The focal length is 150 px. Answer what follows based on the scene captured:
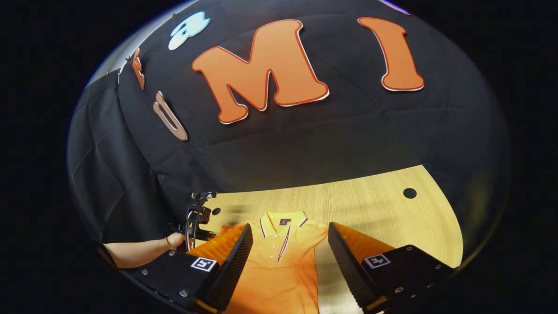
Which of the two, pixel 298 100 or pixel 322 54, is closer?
pixel 322 54

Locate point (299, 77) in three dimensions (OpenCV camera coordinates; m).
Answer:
(0.052, -0.243, 0.349)

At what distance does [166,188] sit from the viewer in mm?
761

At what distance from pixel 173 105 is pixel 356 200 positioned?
2.812ft

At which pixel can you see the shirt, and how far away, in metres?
[280,276], 0.299 metres

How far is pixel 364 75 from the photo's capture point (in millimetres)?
295

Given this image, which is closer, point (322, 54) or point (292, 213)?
point (322, 54)

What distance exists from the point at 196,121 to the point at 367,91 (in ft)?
1.993

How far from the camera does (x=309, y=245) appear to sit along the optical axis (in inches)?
14.83

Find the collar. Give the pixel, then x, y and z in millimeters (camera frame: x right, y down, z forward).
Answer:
(282,220), at (12, 262, 506)

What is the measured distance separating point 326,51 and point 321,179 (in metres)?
0.519

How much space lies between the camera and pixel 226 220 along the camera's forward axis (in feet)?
1.946

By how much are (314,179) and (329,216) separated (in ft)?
0.623

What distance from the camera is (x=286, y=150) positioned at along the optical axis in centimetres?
52.7

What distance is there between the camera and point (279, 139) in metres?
0.502

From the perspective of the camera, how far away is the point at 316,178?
590mm

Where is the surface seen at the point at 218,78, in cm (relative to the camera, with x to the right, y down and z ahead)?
(-19.7, -28.6, 39.1)

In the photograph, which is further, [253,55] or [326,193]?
[326,193]

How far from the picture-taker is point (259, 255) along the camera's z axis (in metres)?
0.392
